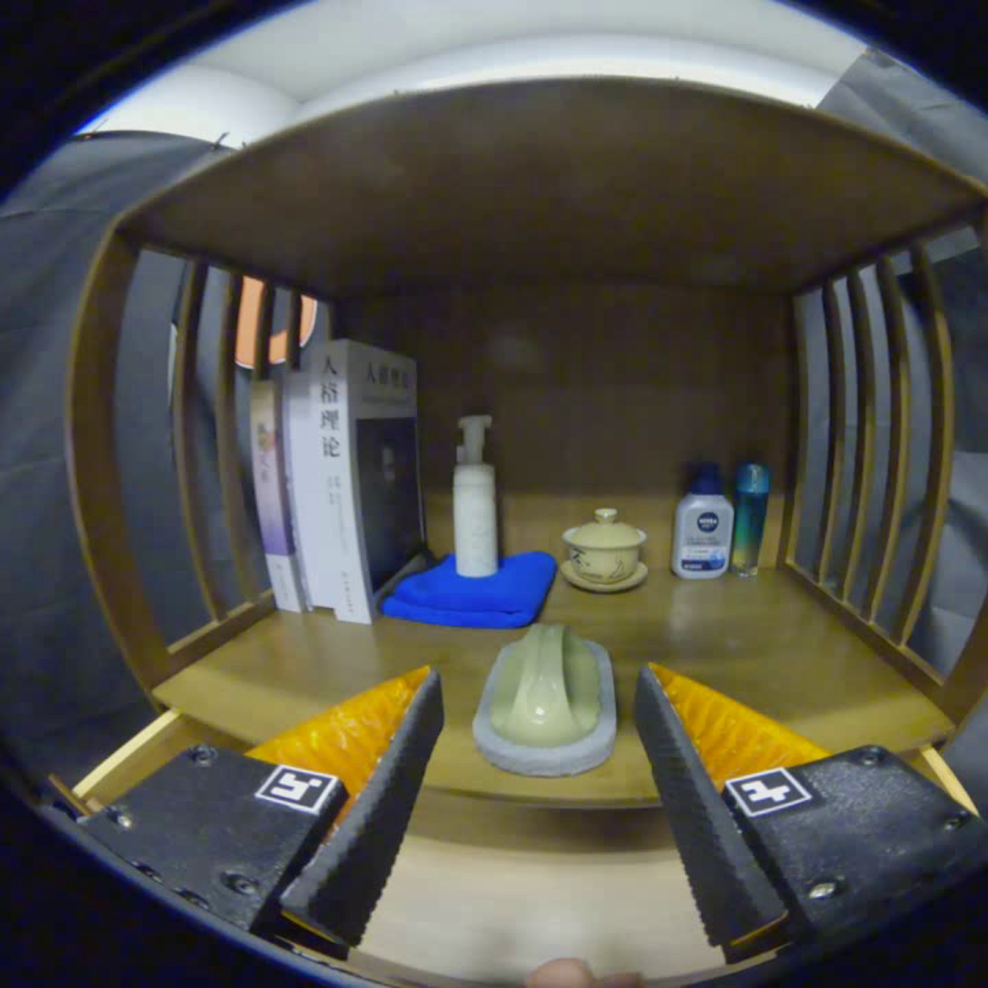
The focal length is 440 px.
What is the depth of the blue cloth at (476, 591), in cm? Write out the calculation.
Physical size ≈ 14.3 cm
Edge pixels: (389, 596), (548, 588)
Size in pixels = √((548 − 389)² + (596 − 588)²) = 159 px
Depth = focal length × physical size / size in pixels = 440 × 14.3 / 159 = 39.6 cm
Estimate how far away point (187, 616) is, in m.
0.311
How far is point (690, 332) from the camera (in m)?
0.428
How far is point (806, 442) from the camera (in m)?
0.404
